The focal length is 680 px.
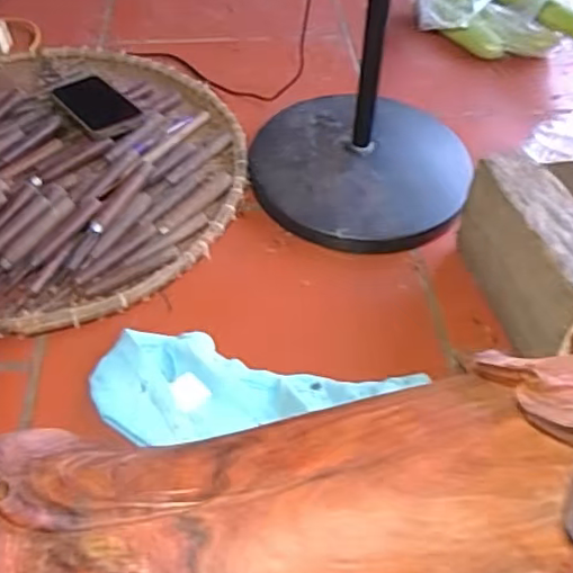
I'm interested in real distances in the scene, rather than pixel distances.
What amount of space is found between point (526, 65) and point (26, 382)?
85.1cm

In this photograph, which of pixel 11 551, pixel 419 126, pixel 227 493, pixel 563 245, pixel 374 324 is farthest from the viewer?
pixel 419 126

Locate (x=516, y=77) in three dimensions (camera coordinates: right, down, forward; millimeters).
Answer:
(351, -325, 1036)

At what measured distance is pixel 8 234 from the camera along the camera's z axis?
0.73 meters

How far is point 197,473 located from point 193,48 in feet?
2.73

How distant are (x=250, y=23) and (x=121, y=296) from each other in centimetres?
61.5

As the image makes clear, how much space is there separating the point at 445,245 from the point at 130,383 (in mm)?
390

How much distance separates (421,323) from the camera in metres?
0.74

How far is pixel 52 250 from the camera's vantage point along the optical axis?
72.5 cm

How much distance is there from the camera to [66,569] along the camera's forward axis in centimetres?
33.9

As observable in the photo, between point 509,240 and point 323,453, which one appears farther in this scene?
point 509,240

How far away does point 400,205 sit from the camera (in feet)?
2.55

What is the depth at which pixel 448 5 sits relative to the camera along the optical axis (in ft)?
3.46

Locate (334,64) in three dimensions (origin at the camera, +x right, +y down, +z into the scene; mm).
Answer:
(74, -348, 1032)

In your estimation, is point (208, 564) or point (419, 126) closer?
point (208, 564)

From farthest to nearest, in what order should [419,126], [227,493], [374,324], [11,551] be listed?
[419,126] > [374,324] > [227,493] > [11,551]

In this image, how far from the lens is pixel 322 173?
799 millimetres

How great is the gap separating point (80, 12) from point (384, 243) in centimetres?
73.5

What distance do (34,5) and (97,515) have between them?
103.0 cm

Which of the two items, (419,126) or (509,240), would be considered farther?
(419,126)

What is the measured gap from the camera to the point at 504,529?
1.210 ft

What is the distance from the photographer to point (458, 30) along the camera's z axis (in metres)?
1.05

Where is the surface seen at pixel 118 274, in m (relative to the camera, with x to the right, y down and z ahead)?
(-0.181, -0.015, 0.721)
